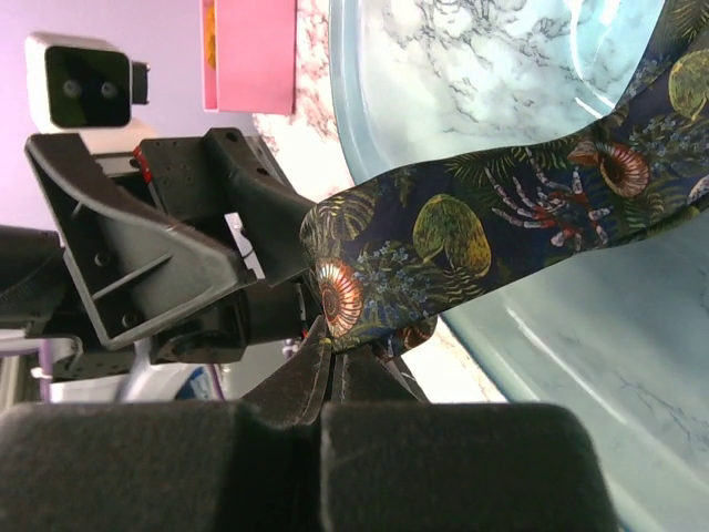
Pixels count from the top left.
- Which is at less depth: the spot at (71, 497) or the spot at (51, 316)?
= spot at (71, 497)
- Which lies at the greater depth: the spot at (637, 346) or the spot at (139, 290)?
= spot at (139, 290)
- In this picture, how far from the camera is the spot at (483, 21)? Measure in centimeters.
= 20.0
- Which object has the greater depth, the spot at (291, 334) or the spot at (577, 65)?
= spot at (291, 334)
